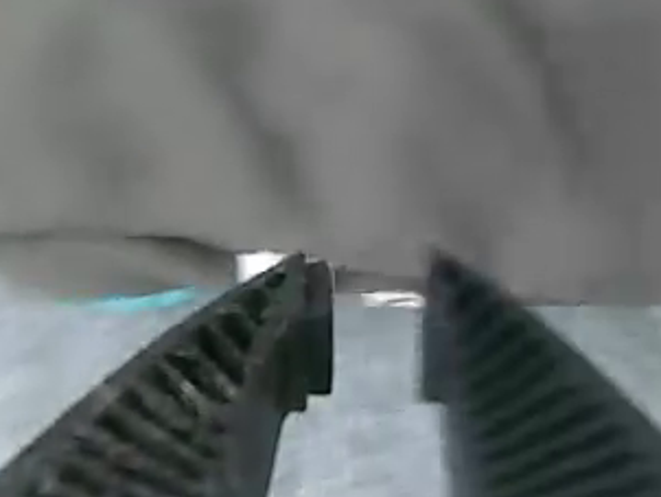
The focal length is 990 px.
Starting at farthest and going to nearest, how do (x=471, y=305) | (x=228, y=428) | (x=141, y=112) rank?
(x=141, y=112) > (x=471, y=305) > (x=228, y=428)

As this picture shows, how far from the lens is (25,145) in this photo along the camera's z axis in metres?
0.18

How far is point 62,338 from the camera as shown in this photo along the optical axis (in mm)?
251

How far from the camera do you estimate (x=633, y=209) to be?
19.3 cm

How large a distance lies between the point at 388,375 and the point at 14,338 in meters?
0.09

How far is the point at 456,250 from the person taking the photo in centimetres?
18.7

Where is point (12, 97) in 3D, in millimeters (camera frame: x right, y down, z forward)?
(-57, -27, 180)

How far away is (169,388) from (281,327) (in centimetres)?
1.7

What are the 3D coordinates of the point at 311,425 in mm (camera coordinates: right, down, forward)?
(-4, 44, 256)

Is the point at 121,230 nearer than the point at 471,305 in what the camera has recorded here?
No

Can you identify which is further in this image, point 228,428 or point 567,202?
point 567,202

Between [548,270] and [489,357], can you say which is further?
[548,270]

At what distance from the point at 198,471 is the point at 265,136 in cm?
9.5

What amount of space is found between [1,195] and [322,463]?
114 millimetres

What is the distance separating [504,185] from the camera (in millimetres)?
186

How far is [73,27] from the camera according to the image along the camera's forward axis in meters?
0.18

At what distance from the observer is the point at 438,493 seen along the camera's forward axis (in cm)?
25.9

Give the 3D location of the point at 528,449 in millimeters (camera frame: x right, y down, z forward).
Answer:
(19, 19, 98)

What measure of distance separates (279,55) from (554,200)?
59 millimetres

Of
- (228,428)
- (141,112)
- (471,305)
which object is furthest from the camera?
(141,112)

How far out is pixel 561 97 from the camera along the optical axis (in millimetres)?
191

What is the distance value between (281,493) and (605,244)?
11.1cm

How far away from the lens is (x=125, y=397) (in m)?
0.11
